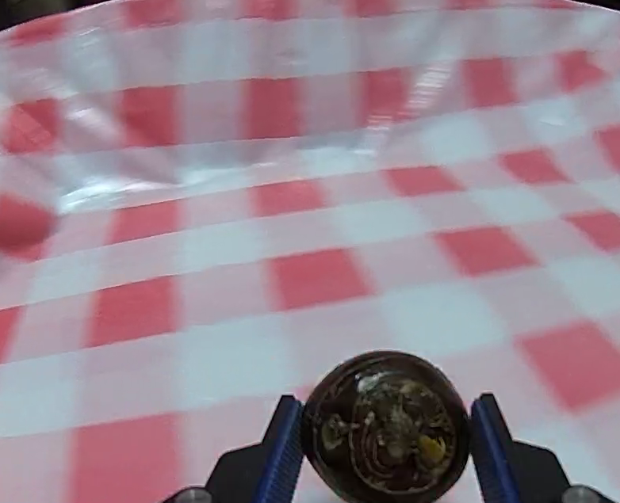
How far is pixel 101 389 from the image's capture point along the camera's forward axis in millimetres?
223

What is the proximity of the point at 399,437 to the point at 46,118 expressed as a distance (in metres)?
0.413

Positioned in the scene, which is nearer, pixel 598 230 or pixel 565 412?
pixel 565 412

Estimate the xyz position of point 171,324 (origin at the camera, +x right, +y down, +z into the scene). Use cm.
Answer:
(-7.8, 3.9, 26.2)

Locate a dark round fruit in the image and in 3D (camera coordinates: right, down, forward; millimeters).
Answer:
[388, 431], at (16, 38, 98)

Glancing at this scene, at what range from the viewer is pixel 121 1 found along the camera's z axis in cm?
37.5

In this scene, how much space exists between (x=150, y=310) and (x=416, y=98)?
312mm

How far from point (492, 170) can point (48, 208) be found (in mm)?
383

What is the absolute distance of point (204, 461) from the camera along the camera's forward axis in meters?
0.186

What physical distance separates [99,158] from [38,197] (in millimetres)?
64

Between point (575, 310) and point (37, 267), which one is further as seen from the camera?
point (37, 267)

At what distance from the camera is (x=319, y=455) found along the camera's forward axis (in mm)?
105

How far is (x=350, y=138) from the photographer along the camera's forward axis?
437 millimetres

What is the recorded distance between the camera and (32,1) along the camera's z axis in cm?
169.4

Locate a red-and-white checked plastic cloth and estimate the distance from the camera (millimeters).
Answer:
[591,362], 213 millimeters

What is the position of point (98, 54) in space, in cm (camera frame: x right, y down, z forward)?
(-19.3, -17.5, 38.1)

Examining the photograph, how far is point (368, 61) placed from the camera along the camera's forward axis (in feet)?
1.401

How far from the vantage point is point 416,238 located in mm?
318

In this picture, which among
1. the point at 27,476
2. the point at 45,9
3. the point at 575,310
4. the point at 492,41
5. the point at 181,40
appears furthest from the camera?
the point at 45,9

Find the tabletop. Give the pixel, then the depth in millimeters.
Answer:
[313,275], 291 millimeters
